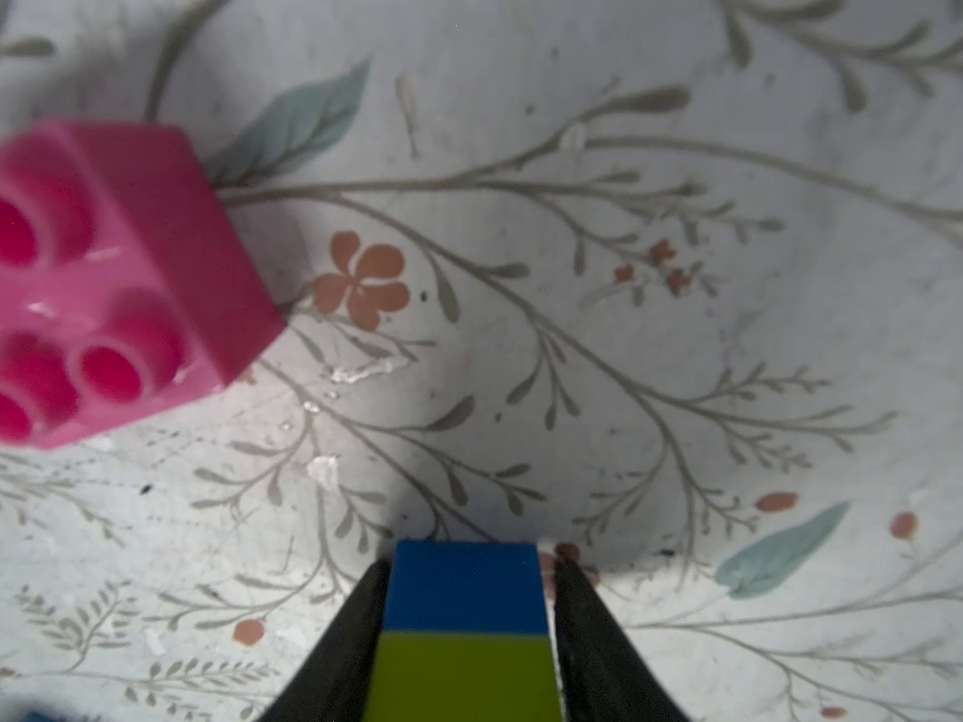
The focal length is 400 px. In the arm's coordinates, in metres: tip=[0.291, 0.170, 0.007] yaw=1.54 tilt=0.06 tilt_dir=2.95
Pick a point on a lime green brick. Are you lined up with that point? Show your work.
Lime green brick: at (444, 678)
Going straight down, the gripper lands at: (480, 579)
Error right in the picture ≈ -0.006 m
Error up in the picture ≈ 0.009 m (measured in the arm's xy plane; from this camera angle, the point appears below the landing spot)
Picture right, in the arm's axes = (cos(yaw), sin(yaw)) = (cos(1.54), sin(1.54)) = (0.031, 1.000)
Picture up, in the arm's axes = (-sin(yaw), cos(yaw)) = (-1.000, 0.031)
Move = error right · picture right + error up · picture up = -0.006 · (0.031, 1.000) + 0.009 · (-1.000, 0.031) = (-0.009, -0.006) m
New position = tip + move = (0.291, 0.170) + (-0.009, -0.006) = (0.282, 0.164) m
Length of the move = √((-0.009)² + (-0.006)²) = 0.011 m
Lined up (within 0.02 m)? 0.011 < 0.02, so yes
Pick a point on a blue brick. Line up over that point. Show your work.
Blue brick: at (460, 588)
Going straight down, the gripper lands at: (480, 579)
Error right in the picture ≈ -0.004 m
Error up in the picture ≈ 0.011 m (measured in the arm's xy plane; from this camera angle, the point appears below the landing spot)
Picture right, in the arm's axes = (cos(yaw), sin(yaw)) = (cos(1.54), sin(1.54)) = (0.031, 1.000)
Picture up, in the arm's axes = (-sin(yaw), cos(yaw)) = (-1.000, 0.031)
Move = error right · picture right + error up · picture up = -0.004 · (0.031, 1.000) + 0.011 · (-1.000, 0.031) = (-0.011, -0.004) m
New position = tip + move = (0.291, 0.170) + (-0.011, -0.004) = (0.280, 0.166) m
Length of the move = √((-0.011)² + (-0.004)²) = 0.012 m
Lined up already (within 0.02 m)? 0.012 < 0.02, so yes
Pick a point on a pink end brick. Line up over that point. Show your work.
Pink end brick: at (95, 302)
Going straight down, the gripper lands at: (480, 579)
Error right in the picture ≈ -0.046 m
Error up in the picture ≈ 0.070 m
Picture right, in the arm's axes = (cos(yaw), sin(yaw)) = (cos(1.54), sin(1.54)) = (0.031, 1.000)
Picture up, in the arm's axes = (-sin(yaw), cos(yaw)) = (-1.000, 0.031)
Move = error right · picture right + error up · picture up = -0.046 · (0.031, 1.000) + 0.070 · (-1.000, 0.031) = (-0.071, -0.044) m
New position = tip + move = (0.291, 0.170) + (-0.071, -0.044) = (0.220, 0.126) m
Length of the move = √((-0.071)² + (-0.044)²) = 0.084 m
Lined up already (within 0.02 m)? 0.084 ≥ 0.02, so no
